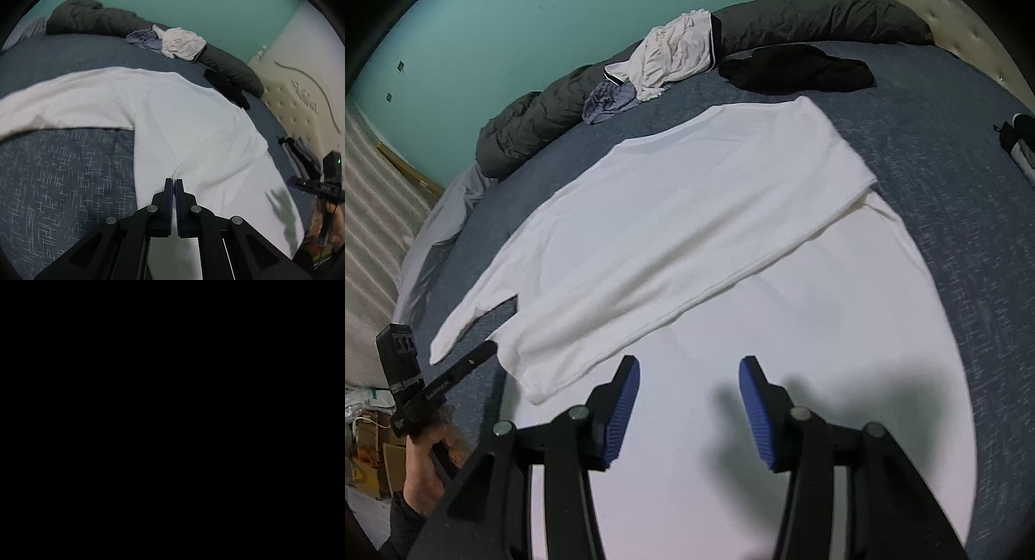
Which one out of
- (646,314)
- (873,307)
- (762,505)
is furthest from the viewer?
(646,314)

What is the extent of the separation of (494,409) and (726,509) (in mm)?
329

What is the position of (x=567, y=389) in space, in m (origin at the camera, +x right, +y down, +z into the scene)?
(-0.122, 0.092, 0.235)

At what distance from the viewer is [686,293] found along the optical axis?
22.6 centimetres

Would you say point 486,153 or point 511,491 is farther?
point 486,153

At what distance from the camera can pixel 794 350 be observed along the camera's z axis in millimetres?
170

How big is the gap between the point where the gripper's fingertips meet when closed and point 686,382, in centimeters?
7.0

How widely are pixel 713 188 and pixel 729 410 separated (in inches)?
8.52

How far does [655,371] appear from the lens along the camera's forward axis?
0.207 meters

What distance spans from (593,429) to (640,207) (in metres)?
0.282

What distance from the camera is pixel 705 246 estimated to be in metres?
0.240

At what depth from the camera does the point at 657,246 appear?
260mm

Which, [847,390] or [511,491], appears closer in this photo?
[511,491]

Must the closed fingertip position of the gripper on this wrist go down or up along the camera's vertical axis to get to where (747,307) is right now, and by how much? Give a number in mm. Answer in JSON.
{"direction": "up", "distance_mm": 28}

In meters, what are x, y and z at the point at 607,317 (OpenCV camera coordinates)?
(-0.079, 0.021, 0.249)

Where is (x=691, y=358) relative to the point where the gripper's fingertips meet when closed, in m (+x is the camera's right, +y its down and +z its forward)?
(0.000, 0.012, 0.071)

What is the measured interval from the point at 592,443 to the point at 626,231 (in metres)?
0.258

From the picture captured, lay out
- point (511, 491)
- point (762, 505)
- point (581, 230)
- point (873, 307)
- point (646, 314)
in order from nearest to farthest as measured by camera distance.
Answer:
point (511, 491) < point (762, 505) < point (873, 307) < point (646, 314) < point (581, 230)

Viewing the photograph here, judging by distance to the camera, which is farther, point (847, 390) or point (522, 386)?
point (522, 386)

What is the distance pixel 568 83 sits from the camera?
0.600 meters

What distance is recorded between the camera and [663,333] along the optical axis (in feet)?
0.723

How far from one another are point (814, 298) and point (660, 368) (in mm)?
132

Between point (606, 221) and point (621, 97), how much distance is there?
52.8cm

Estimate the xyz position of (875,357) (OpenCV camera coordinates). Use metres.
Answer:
(0.123, 0.041, 0.141)

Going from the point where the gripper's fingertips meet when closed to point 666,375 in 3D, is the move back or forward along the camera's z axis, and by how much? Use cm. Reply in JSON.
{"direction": "forward", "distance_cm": 7.3}

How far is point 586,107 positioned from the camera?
60.2cm

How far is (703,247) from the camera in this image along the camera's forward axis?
240 mm
